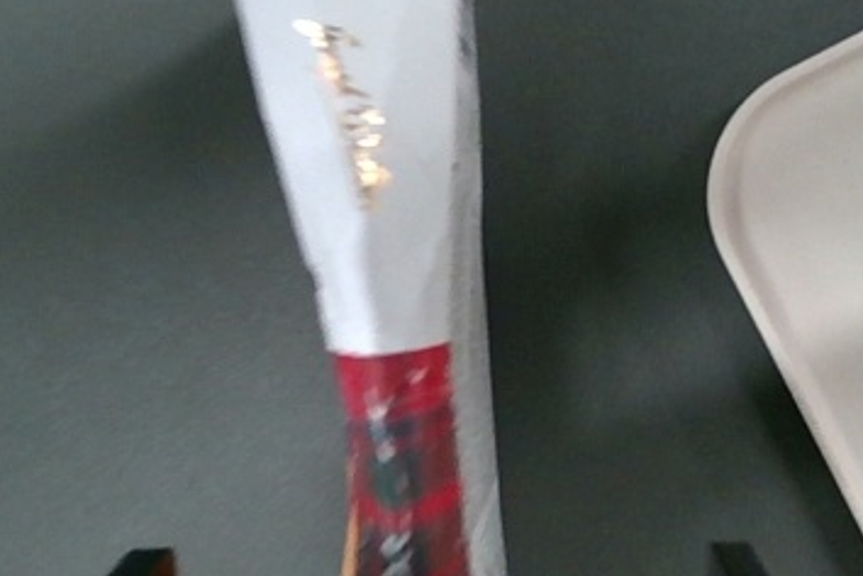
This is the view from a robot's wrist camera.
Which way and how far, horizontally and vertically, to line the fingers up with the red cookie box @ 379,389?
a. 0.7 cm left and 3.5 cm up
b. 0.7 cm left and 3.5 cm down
a
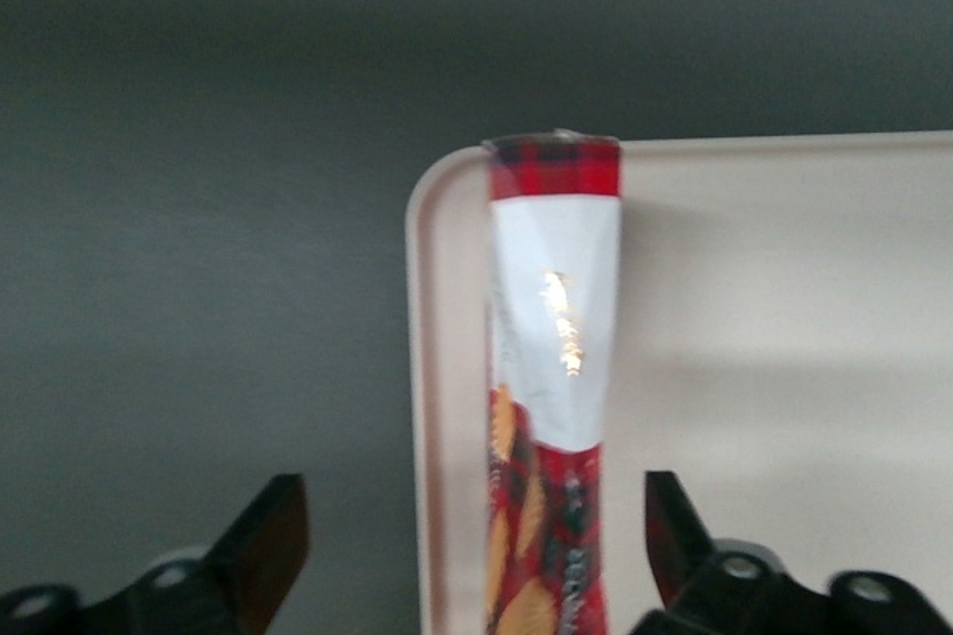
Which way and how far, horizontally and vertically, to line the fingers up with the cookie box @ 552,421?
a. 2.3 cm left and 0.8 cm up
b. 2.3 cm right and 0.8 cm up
b
